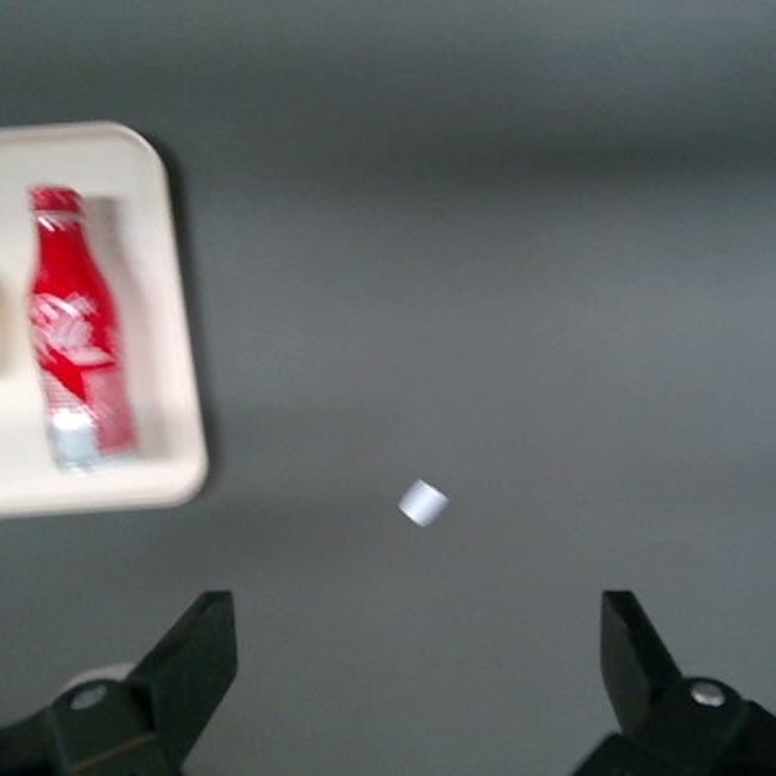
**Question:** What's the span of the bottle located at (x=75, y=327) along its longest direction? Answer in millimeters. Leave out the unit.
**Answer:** 184

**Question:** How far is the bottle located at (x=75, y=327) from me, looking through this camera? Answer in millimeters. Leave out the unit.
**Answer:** 399

